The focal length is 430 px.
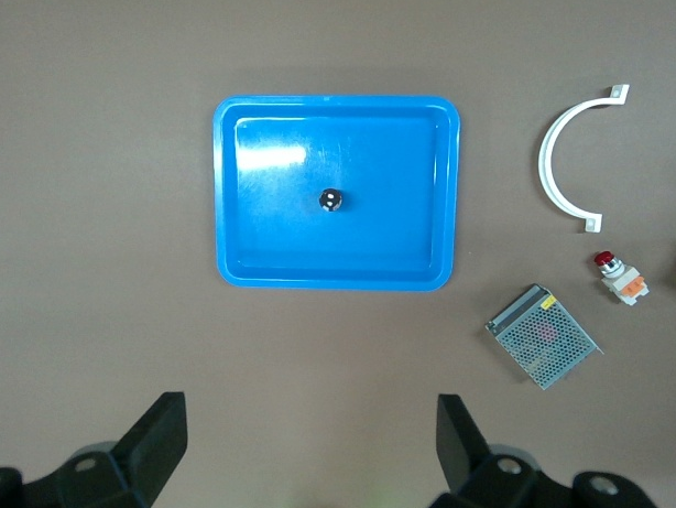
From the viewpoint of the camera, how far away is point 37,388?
0.68 meters

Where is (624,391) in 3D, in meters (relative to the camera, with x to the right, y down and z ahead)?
(0.440, 0.211, 0.647)

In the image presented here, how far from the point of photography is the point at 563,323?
59.6cm

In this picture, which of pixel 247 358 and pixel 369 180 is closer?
pixel 369 180

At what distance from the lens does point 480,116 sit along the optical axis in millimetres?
594

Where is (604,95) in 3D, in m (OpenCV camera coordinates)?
(0.367, -0.218, 0.582)

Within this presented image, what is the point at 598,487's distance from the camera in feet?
0.31

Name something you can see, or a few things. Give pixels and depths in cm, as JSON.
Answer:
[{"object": "blue tray", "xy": [423, 262], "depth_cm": 62.9}]

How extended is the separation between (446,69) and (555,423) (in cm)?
55.7

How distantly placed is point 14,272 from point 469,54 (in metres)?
0.75

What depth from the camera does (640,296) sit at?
62.4 cm

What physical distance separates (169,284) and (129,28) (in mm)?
368

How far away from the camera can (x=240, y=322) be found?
0.65 metres

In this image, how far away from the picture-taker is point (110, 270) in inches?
25.50

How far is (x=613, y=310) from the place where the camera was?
0.63 metres

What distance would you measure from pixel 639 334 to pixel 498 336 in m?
0.22

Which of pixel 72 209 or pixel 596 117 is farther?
pixel 72 209
